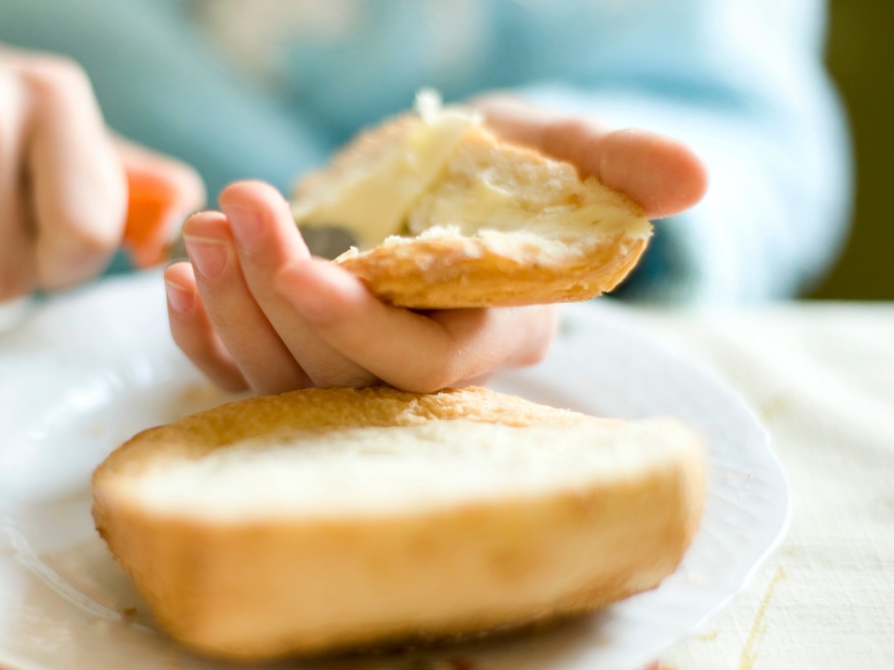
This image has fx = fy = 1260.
Input: what is distance of the bread slice on plate at (393,516) to the camera
A) 45.5 centimetres B) 25.1 centimetres
Output: B) 25.1 centimetres
Input: What's the z-distance of point (613,229) from the camera?
A) 21.9 centimetres B) 30.9 centimetres
Output: B) 30.9 centimetres
Input: Please tell me the depth of point (356,406) as seen from the camera.
A) 141.5 centimetres B) 298.5 centimetres C) 31.8 centimetres D) 67.1 centimetres
Output: C) 31.8 centimetres
